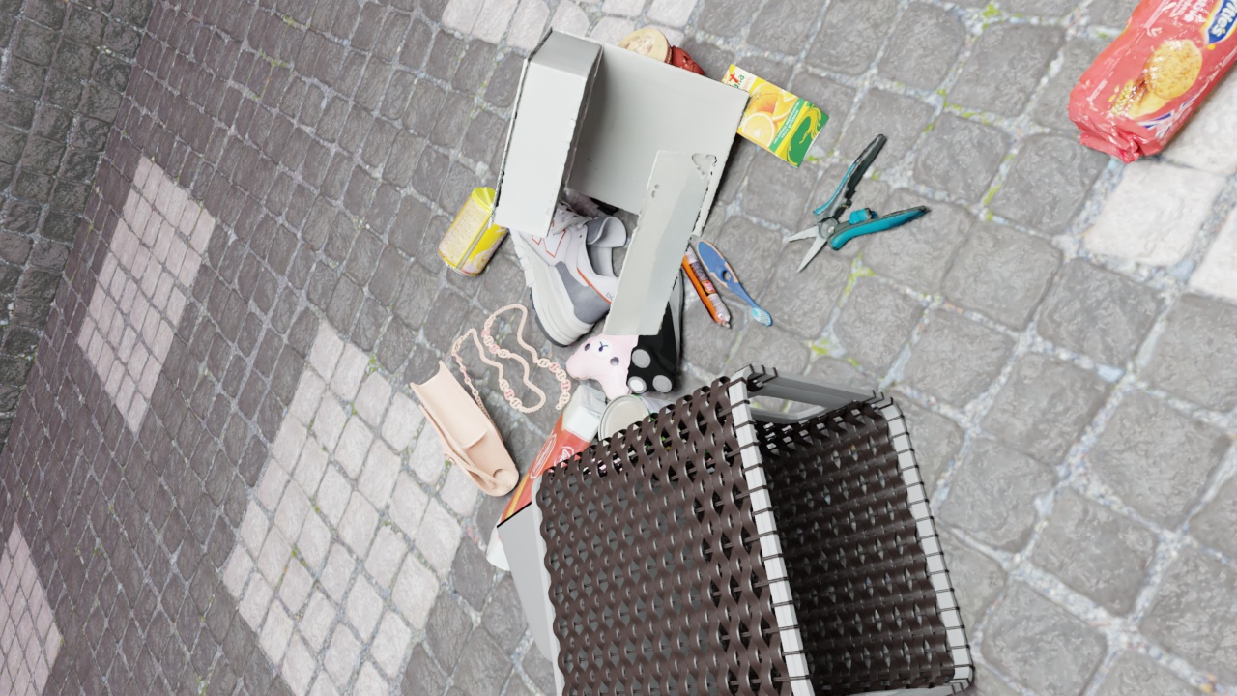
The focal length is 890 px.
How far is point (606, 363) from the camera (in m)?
0.965
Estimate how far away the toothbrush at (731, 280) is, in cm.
92.3
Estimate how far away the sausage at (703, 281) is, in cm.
95.3
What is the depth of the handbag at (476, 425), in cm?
109.1
